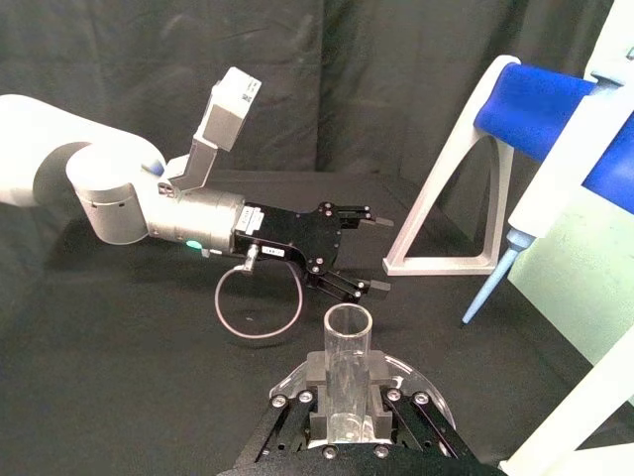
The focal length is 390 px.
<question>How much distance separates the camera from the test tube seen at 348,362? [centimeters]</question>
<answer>13.9 cm.</answer>
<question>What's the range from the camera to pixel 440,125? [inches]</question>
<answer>31.2 in.</answer>
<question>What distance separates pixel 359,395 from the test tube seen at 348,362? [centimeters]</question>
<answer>1.5 cm.</answer>
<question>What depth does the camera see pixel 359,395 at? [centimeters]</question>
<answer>14.3 cm.</answer>
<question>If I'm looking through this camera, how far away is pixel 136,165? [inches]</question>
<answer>13.7 in.</answer>
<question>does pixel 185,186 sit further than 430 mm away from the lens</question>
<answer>No.</answer>
